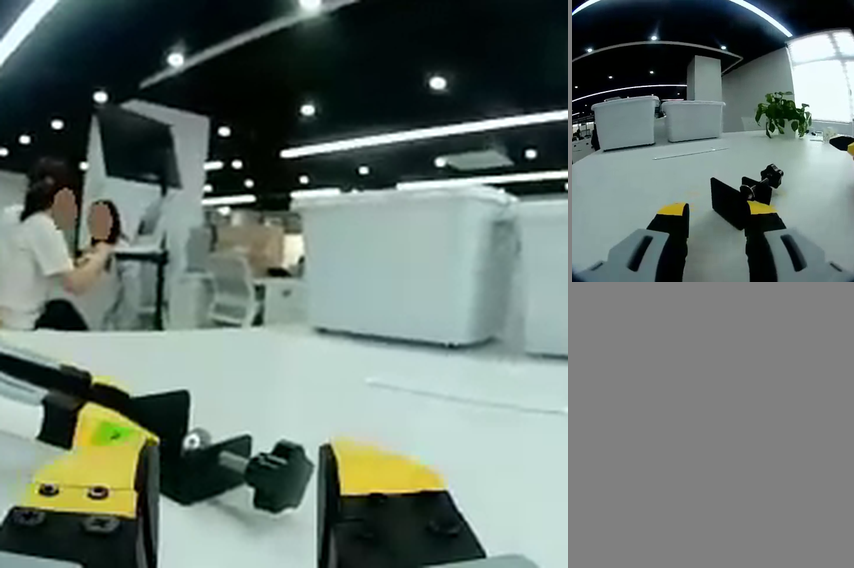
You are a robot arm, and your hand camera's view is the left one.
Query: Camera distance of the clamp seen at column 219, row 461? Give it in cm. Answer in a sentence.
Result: Seen from the camera, the clamp seen at column 219, row 461 lies at a depth of 25.9 cm.
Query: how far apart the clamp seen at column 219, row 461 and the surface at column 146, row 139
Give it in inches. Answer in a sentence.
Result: The distance separating the clamp seen at column 219, row 461 and the surface at column 146, row 139 is roughly 87.2 in.
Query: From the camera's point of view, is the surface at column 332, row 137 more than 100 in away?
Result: yep
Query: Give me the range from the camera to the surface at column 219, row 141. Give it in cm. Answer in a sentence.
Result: The range from the camera to the surface at column 219, row 141 is 539.1 cm.
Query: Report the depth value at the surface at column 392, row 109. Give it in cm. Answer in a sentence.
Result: In this image, the depth of the surface at column 392, row 109 is roughly 504.2 cm.
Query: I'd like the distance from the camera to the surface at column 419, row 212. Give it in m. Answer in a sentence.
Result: In camera coordinates, the surface at column 419, row 212 has a depth of 0.833 m.
